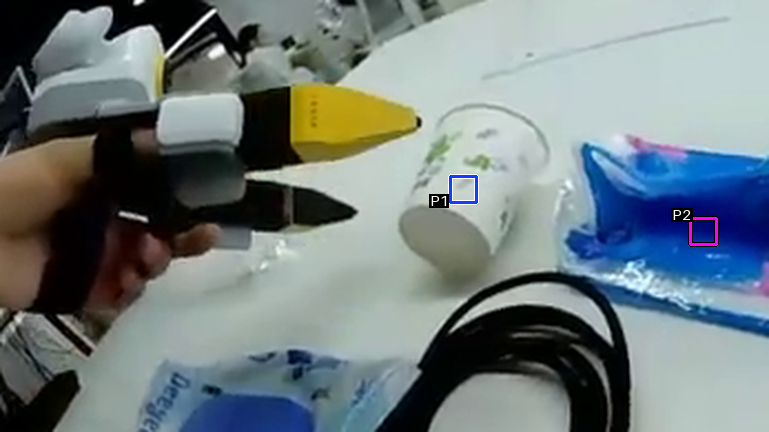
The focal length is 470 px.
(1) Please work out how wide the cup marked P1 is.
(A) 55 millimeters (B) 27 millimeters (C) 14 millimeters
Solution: (A) 55 millimeters
